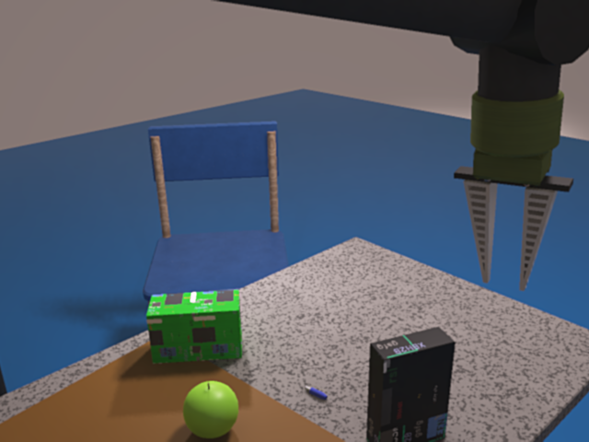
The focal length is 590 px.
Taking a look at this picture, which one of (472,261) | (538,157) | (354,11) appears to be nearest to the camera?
(354,11)

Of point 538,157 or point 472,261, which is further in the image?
point 472,261

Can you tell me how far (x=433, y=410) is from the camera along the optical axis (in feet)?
2.519

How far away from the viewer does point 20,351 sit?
2214 millimetres

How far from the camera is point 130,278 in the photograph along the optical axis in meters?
2.723

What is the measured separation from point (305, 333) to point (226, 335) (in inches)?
6.06

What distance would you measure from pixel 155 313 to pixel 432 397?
1.438 feet

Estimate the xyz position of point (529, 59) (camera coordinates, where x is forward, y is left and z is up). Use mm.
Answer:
(459, -183, 126)

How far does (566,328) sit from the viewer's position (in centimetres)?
103.2

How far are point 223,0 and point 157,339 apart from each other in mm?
704

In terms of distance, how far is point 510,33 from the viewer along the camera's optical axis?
44.2cm

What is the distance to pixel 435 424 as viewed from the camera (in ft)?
2.558

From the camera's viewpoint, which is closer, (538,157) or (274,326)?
(538,157)

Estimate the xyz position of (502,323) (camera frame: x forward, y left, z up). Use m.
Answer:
(1.049, -0.370, -0.183)

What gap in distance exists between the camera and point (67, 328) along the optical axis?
92.61 inches

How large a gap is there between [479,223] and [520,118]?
12.0 cm

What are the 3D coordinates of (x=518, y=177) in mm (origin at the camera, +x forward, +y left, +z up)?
(510, -194, 38)

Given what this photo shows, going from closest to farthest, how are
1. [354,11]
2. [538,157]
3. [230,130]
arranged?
1. [354,11]
2. [538,157]
3. [230,130]

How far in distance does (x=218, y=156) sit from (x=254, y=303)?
3.014 ft

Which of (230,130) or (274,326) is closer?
(274,326)

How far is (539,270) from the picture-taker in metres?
2.724

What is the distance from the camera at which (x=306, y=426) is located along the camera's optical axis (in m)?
0.820

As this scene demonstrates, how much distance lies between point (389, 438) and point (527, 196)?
39.4 centimetres
